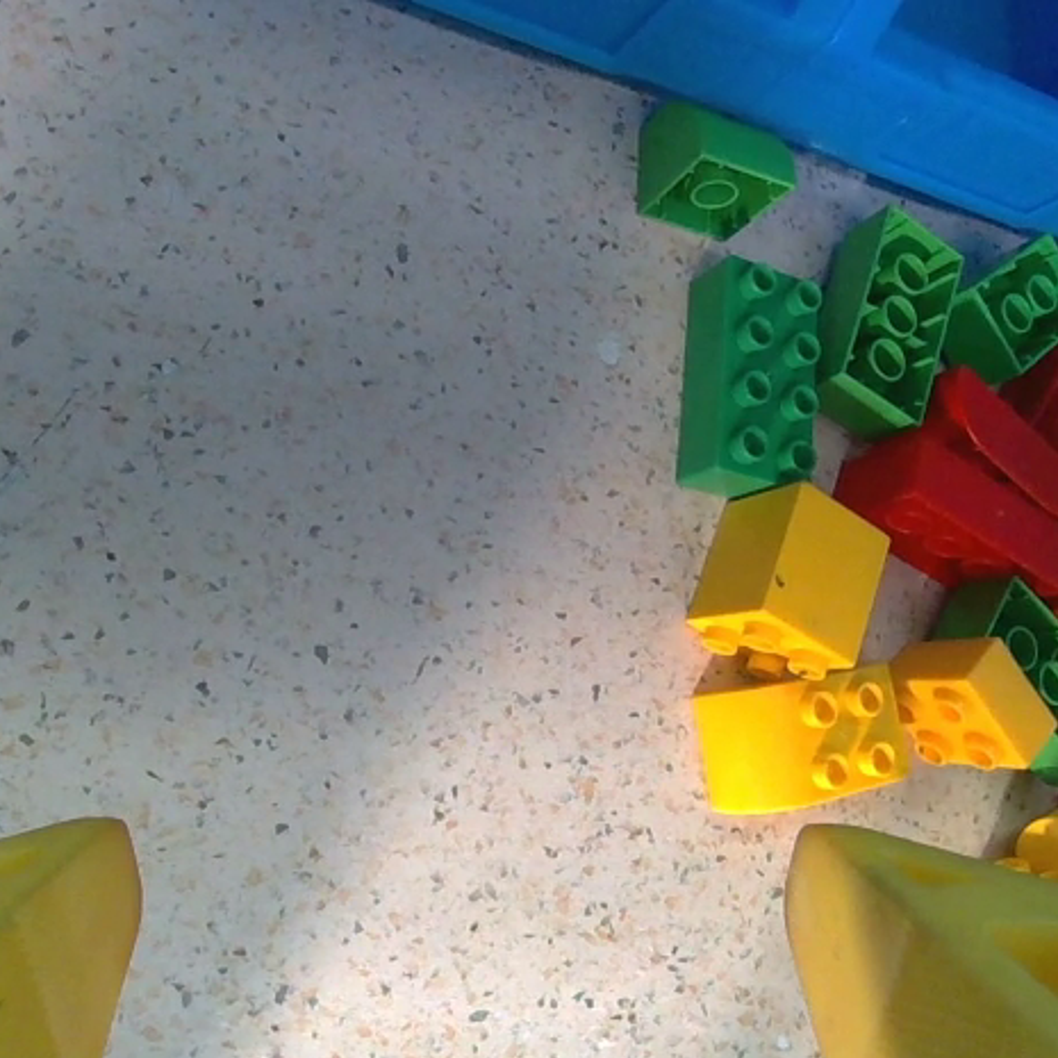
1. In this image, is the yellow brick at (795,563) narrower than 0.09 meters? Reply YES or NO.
YES
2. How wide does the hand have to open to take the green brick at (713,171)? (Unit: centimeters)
Best guess: 4.3 centimeters.
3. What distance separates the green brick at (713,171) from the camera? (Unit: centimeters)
Estimated at 24.4 centimeters.
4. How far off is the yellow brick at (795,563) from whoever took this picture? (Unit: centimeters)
I'd estimate 22.0 centimeters.
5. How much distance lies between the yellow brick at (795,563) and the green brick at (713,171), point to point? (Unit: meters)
Roughly 0.111 meters in a straight line.
